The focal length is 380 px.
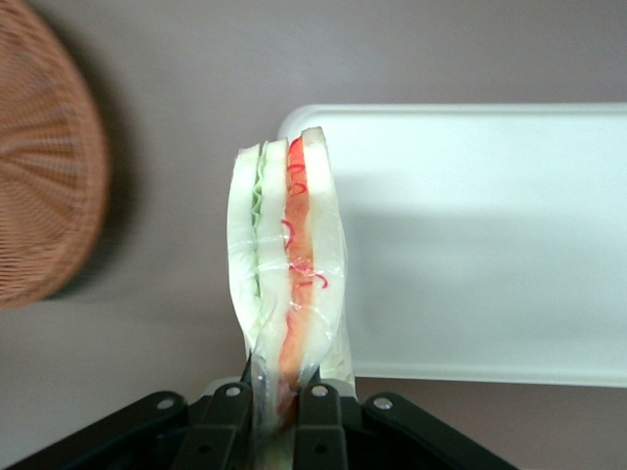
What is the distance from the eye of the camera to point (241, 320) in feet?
0.45

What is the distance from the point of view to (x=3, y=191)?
36.5 centimetres

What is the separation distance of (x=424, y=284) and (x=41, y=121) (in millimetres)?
387

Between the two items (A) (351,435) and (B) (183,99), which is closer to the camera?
(A) (351,435)

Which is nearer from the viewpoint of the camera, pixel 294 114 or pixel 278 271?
pixel 278 271

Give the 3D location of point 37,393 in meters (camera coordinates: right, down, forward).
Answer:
(-0.324, 0.178, 0.440)

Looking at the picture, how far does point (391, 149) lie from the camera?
342 mm

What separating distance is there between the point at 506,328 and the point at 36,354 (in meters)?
0.51

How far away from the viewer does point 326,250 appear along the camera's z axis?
0.475ft

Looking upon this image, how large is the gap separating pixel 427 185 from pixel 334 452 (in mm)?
298

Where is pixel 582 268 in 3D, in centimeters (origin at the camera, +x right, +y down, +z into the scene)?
(25.2, 2.7, 35.7)

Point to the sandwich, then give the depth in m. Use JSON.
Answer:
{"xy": [286, 283], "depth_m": 0.139}

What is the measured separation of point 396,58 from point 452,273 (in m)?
0.20

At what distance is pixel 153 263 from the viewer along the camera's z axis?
388 mm

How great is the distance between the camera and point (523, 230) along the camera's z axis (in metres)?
0.35

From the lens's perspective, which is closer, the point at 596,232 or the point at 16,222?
the point at 596,232

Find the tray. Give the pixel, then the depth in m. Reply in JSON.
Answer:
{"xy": [490, 244], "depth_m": 0.357}

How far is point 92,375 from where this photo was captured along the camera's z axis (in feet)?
1.41

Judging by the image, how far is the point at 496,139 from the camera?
334mm
